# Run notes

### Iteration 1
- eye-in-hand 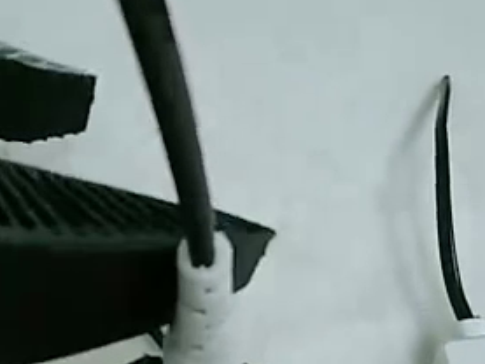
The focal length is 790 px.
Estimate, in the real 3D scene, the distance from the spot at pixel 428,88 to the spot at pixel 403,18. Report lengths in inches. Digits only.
1.9
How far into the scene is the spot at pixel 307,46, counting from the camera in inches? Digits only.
14.6
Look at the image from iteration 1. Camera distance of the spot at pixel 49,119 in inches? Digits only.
5.8
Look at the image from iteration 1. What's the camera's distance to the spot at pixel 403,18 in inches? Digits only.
14.9

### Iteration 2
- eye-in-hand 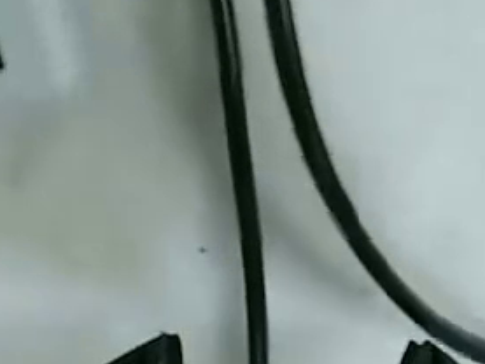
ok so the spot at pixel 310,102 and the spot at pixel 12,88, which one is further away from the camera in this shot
spot at pixel 310,102
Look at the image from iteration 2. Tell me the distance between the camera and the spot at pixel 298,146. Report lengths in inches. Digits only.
5.0
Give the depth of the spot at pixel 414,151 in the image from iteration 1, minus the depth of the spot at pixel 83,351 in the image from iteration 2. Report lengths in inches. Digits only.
7.4
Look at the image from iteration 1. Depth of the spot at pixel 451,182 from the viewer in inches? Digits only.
12.2
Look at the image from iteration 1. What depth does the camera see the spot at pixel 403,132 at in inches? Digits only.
13.1
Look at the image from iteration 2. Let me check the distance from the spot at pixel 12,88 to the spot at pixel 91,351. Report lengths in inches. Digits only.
2.1
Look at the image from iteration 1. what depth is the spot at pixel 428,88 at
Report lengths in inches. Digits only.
13.7
